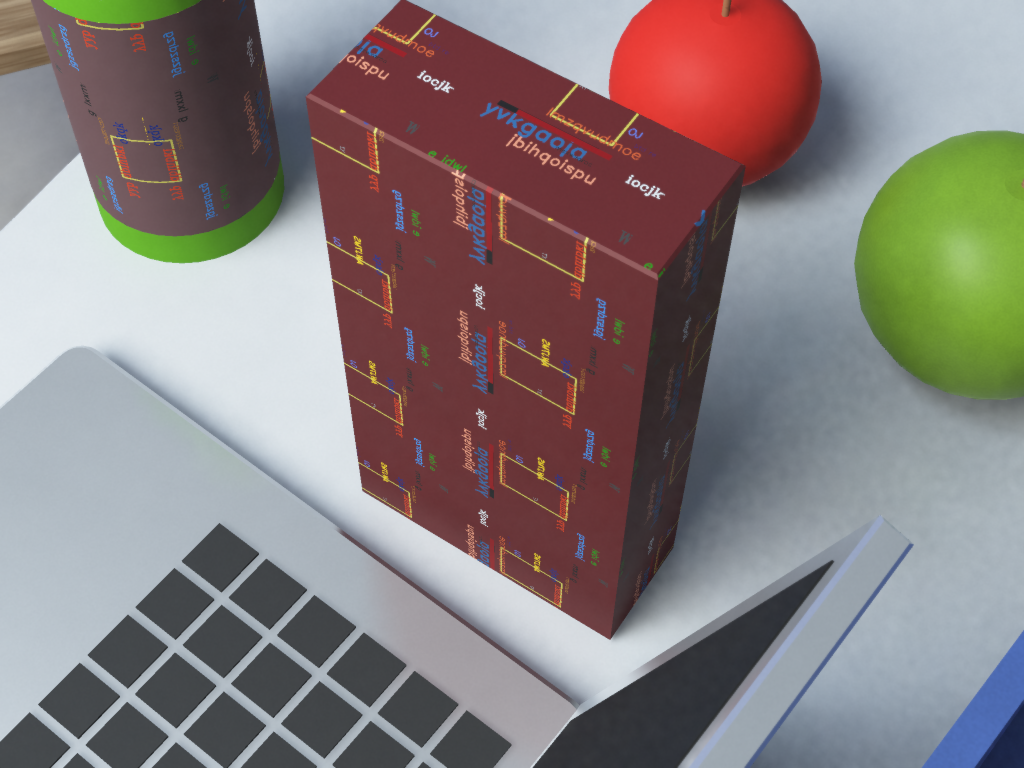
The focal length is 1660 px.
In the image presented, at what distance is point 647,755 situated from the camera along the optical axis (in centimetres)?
30.9

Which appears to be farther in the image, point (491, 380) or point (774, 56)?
point (774, 56)

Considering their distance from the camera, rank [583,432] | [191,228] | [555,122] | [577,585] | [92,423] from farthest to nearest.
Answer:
[191,228] → [92,423] → [577,585] → [583,432] → [555,122]

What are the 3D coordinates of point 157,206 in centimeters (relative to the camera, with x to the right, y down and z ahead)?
(-11.5, -5.8, 53.7)

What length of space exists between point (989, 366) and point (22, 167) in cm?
131.0

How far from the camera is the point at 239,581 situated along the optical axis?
0.485 meters

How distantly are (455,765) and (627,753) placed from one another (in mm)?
133

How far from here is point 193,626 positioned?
477 mm

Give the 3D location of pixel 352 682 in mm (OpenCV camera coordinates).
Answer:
(-45, 84, 467)

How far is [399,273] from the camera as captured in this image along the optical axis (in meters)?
0.399

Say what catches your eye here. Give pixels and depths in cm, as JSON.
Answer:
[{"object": "box", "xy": [519, 305], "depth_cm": 37.7}]

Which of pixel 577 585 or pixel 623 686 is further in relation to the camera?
pixel 577 585

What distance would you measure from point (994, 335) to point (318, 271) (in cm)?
22.2

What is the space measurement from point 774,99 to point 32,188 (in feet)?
3.981

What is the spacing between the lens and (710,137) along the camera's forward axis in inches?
21.10

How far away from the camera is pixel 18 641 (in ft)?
1.555

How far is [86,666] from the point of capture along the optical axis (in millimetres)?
470

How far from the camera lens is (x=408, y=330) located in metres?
0.418
